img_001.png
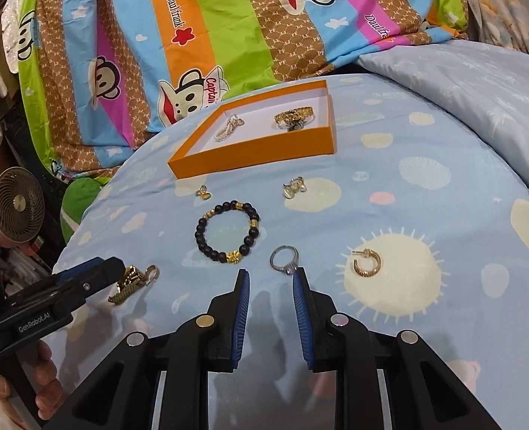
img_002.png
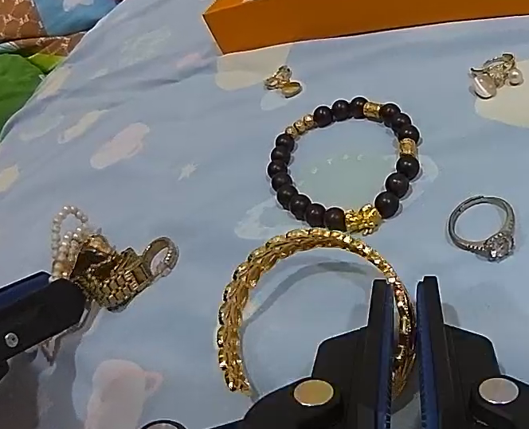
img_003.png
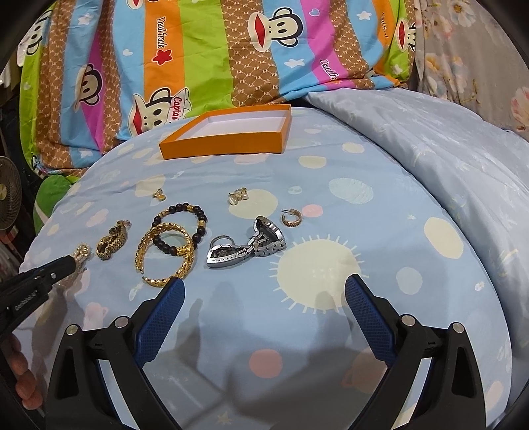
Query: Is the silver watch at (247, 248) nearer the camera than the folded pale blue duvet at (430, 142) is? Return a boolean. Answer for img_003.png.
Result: True
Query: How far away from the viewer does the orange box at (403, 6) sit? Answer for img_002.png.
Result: Looks like 21.9 cm.
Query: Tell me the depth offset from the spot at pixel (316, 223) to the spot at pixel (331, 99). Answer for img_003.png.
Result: 23.8 cm farther.
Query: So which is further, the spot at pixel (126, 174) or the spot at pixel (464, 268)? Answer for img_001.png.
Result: The spot at pixel (126, 174) is further.
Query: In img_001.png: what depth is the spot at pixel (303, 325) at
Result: It's roughly 8.5 cm from the lens.
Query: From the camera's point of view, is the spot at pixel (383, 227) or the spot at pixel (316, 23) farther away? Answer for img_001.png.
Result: The spot at pixel (316, 23), by depth.
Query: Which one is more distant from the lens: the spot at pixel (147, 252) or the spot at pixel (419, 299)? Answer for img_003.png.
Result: The spot at pixel (147, 252) is the farther one.
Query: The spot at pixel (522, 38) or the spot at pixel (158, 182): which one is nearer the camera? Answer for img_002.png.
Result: The nearer one is the spot at pixel (522, 38).
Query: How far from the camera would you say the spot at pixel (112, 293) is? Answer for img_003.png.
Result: The depth is 13.6 cm.
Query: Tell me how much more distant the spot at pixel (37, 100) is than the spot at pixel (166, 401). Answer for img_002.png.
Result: By about 29.9 cm.
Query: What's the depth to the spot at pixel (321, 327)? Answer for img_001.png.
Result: It's 7.5 cm away.
